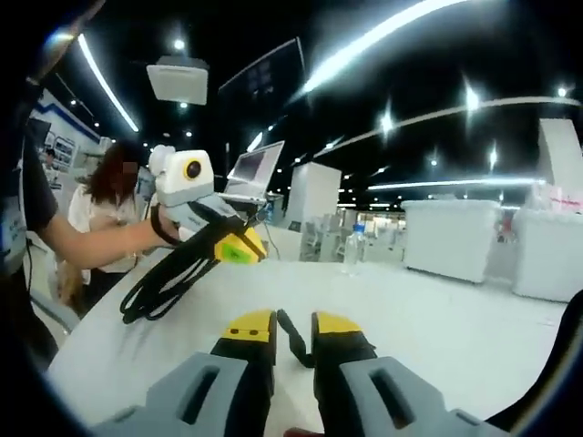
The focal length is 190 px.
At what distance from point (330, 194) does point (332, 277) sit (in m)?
4.715

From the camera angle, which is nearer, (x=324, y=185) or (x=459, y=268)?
(x=459, y=268)

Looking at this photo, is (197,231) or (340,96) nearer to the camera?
(197,231)

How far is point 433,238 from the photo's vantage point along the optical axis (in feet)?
1.931

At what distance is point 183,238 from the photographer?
18.4cm

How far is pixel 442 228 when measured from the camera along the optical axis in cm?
55.3

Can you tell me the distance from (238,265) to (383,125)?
11.154ft

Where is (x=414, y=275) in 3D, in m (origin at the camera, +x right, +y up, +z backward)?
(0.404, -0.197, -0.571)

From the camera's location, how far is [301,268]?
20.99 inches

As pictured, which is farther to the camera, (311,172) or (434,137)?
(311,172)

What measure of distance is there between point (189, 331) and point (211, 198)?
17.4cm

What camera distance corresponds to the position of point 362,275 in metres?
0.523

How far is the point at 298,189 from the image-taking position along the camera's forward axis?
511.7 cm

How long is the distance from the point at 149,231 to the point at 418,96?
3214 millimetres

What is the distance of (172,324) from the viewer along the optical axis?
144 millimetres

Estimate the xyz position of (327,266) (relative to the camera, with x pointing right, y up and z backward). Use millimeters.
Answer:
(90, -153, -610)

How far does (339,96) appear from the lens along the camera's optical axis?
2587 mm

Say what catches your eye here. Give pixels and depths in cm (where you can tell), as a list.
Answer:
- water bottle [353,248]
- cable [169,279]
- table [437,309]: 26.7 cm
- thin black strap [292,338]
